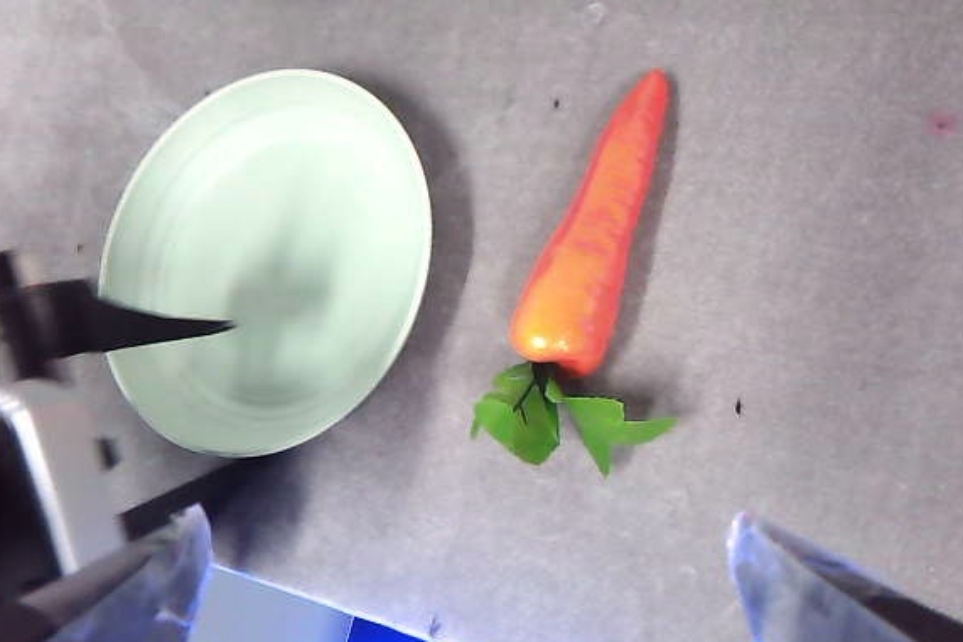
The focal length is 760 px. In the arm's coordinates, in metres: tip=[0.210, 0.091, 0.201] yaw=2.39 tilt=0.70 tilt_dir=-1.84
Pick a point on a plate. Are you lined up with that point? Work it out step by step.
Plate: at (272, 214)
Where the gripper would land, going straight down: (642, 557)
Offset right in the image ≈ -0.189 m
Offset up in the image ≈ 0.178 m
Image right, in the arm's axes = (cos(yaw), sin(yaw)) = (cos(2.39), sin(2.39)) = (-0.731, 0.683)
Image up, in the arm's axes = (-sin(yaw), cos(yaw)) = (-0.683, -0.731)
Move = offset right × image right + offset up × image up = -0.189 × (-0.731, 0.683) + 0.178 × (-0.683, -0.731) = (0.017, -0.259) m
Target = tip + move = (0.210, 0.091) + (0.017, -0.259) = (0.227, -0.168) m
Length of the move = √(0.017² + (-0.259)²) = 0.260 m
Lined up (within 0.02 m)? 0.260 ≥ 0.02, so no
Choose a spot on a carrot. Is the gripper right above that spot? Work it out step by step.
Carrot: at (569, 305)
Where the gripper would land, going straight down: (642, 557)
Offset right in the image ≈ -0.018 m
Offset up in the image ≈ 0.095 m
Image right, in the arm's axes = (cos(yaw), sin(yaw)) = (cos(2.39), sin(2.39)) = (-0.731, 0.683)
Image up, in the arm's axes = (-sin(yaw), cos(yaw)) = (-0.683, -0.731)
Move = offset right × image right + offset up × image up = -0.018 × (-0.731, 0.683) + 0.095 × (-0.683, -0.731) = (-0.052, -0.082) m
Target = tip + move = (0.210, 0.091) + (-0.052, -0.082) = (0.158, 0.009) m
Length of the move = √((-0.052)² + (-0.082)²) = 0.097 m
Lined up (within 0.02 m)? 0.097 ≥ 0.02, so no
